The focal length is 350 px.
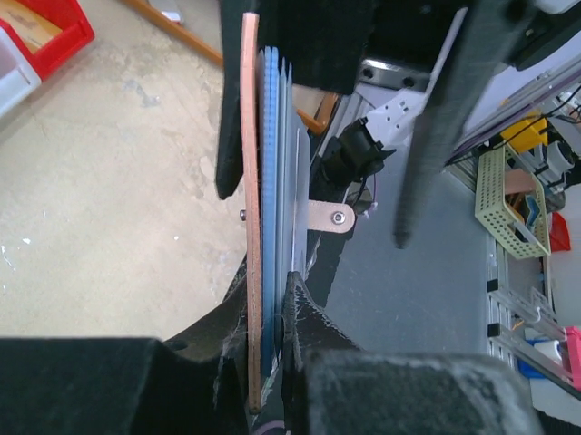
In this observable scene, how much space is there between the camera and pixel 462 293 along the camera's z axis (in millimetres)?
769

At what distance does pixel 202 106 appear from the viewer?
60.1cm

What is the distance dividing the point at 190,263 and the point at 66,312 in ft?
0.494

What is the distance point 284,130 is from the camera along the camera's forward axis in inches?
4.27

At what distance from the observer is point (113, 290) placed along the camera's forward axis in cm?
41.5

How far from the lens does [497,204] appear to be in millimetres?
870

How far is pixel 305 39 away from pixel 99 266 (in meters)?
0.377

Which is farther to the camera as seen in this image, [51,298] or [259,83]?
[51,298]

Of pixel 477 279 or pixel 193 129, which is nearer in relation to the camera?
pixel 193 129

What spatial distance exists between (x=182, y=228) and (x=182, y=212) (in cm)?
2.5

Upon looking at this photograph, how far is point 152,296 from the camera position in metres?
0.435

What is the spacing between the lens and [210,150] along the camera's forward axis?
57.2cm

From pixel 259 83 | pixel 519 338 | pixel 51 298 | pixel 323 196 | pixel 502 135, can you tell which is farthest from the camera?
pixel 502 135

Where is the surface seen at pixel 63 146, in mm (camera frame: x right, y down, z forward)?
(-299, -96, 451)

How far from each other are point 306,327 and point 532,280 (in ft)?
10.890

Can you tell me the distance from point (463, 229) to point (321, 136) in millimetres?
439

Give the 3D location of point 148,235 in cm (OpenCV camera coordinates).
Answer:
(-19.3, 1.9, 46.3)

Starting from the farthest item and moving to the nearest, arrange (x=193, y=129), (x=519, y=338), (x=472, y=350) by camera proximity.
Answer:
(x=519, y=338) → (x=472, y=350) → (x=193, y=129)

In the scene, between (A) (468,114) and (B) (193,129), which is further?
(B) (193,129)

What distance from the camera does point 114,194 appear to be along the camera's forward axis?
0.461 meters

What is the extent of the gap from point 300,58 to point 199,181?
0.401 meters

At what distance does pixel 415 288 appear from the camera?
2.266 ft

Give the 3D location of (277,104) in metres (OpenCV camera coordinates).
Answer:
(-0.005, -0.033, 0.100)
